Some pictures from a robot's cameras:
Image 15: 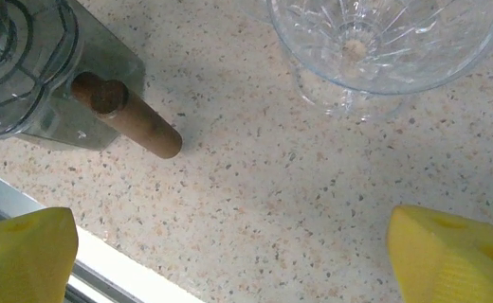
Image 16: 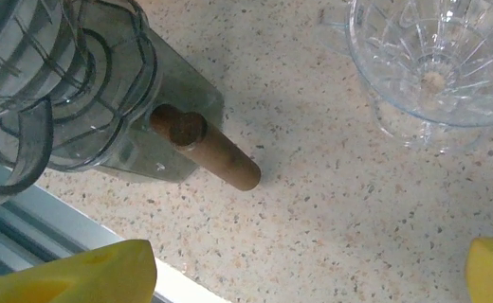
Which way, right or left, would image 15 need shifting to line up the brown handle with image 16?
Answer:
Right.
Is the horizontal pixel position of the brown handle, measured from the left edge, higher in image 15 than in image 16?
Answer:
No.
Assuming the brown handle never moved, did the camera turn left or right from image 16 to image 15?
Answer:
Right.
